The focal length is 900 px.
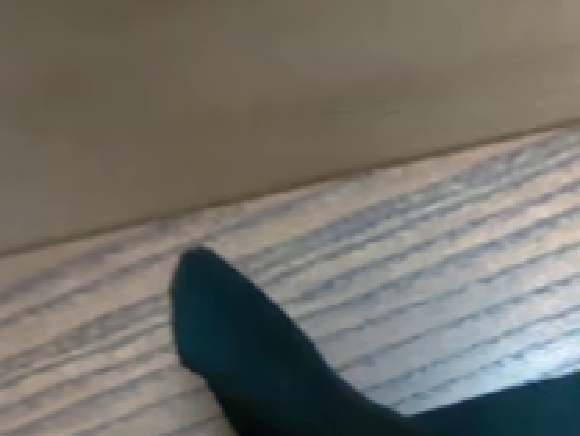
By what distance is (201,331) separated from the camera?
22.6 centimetres

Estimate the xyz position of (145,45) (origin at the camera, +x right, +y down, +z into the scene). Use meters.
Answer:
(-0.023, -0.028, 0.161)

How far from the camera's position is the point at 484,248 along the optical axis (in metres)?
0.224

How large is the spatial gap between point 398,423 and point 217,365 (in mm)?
45

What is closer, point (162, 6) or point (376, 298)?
point (162, 6)

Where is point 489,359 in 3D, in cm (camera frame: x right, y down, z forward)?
(4.8, 3.4, 21.3)

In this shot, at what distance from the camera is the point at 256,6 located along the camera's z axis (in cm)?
15.6

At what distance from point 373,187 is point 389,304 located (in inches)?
1.24

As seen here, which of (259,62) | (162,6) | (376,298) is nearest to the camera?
(162,6)

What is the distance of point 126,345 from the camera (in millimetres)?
228

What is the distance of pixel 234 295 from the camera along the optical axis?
0.748 feet

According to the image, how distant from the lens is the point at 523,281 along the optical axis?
0.219 metres

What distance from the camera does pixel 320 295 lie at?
0.226 m

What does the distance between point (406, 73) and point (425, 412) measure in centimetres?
8.0

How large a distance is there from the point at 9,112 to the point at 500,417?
0.121m

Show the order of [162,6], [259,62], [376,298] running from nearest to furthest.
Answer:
1. [162,6]
2. [259,62]
3. [376,298]

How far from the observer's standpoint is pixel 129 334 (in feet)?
0.752

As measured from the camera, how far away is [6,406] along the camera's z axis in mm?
227

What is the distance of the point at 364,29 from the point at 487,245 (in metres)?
0.078

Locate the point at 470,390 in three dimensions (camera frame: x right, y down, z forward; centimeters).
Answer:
(4.3, 4.1, 21.2)

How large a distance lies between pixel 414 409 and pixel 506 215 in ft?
0.181
